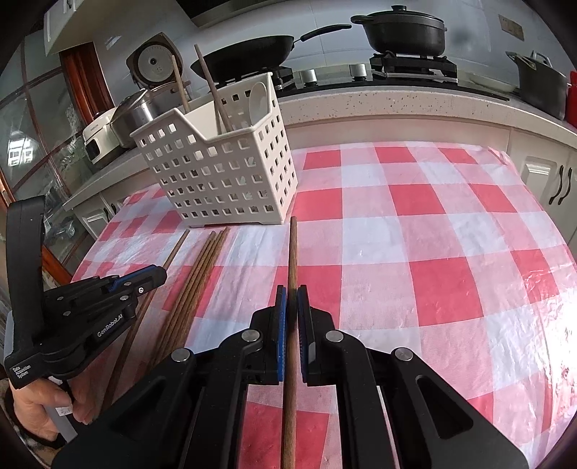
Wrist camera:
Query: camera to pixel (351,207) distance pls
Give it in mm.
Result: 230 millimeters.
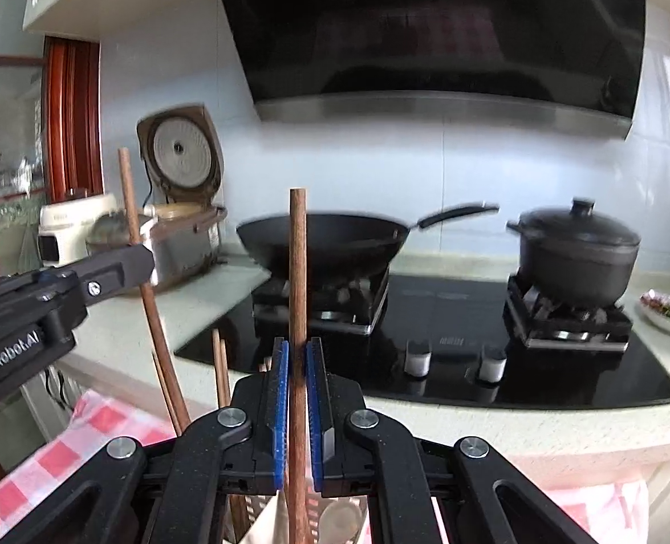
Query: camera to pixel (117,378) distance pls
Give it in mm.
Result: 443 millimeters.
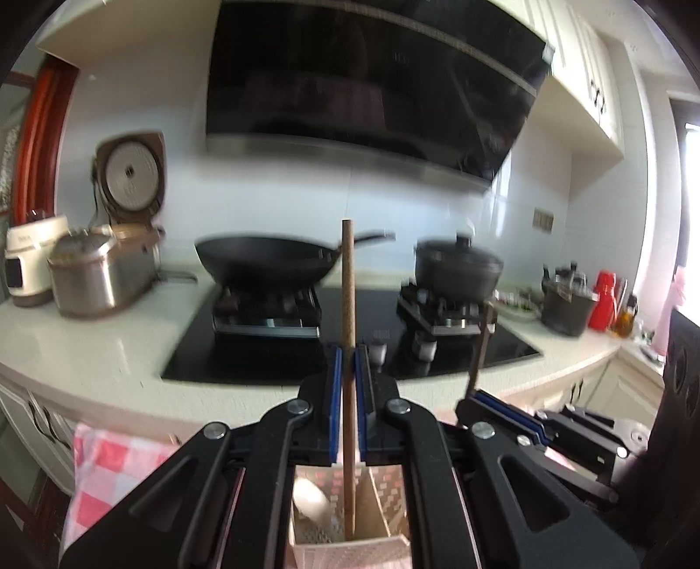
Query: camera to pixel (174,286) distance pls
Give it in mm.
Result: 643 millimeters.
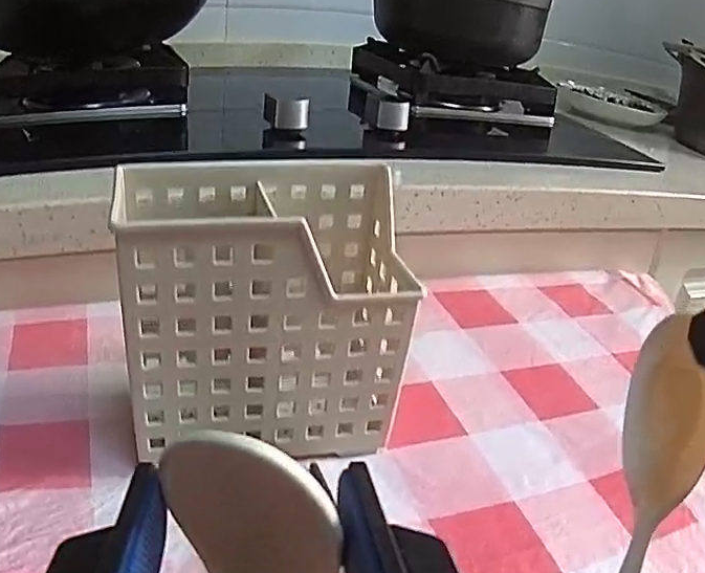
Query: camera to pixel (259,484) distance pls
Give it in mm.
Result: 115 millimeters.
